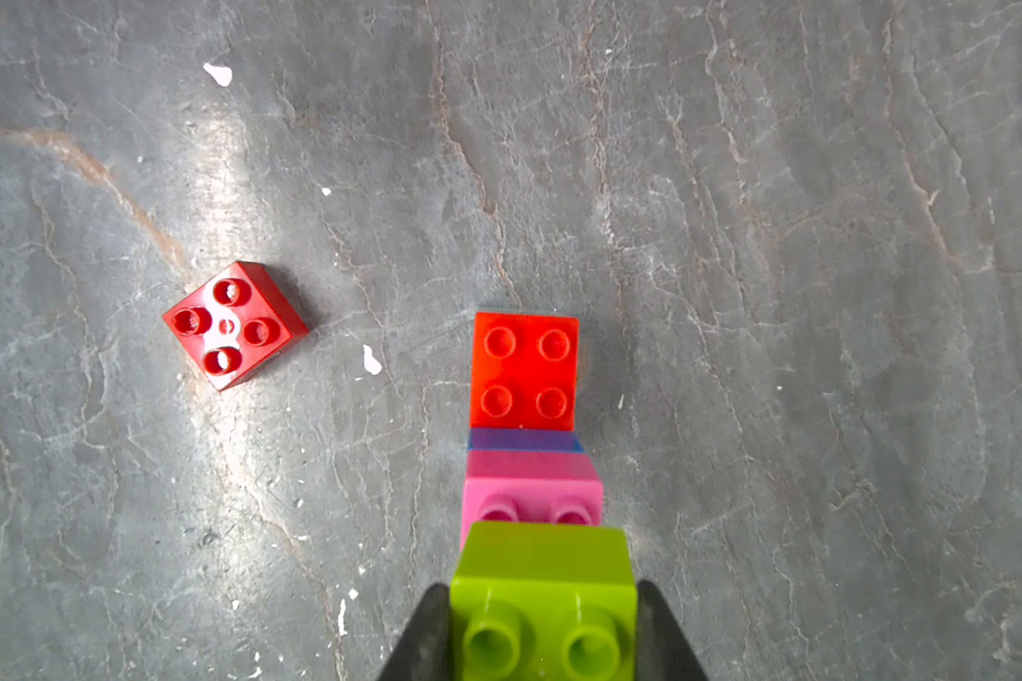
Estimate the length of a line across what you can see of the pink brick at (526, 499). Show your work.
Physical size: about 3.1 cm
Opposite edges: (463, 498), (602, 502)
Apparent size = sqrt((602 - 463)^2 + (502 - 498)^2) = 139 px
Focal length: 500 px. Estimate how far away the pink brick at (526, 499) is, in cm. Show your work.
Depth = focal length * physical size / apparent size = 500 * 3.1 / 139 = 11.2 cm
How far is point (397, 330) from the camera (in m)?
0.20
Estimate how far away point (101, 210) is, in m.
0.19
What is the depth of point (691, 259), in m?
0.21
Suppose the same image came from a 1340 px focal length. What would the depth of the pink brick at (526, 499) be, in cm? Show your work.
Depth = focal length * physical size / apparent size = 1340 * 3.1 / 139 = 29.9 cm
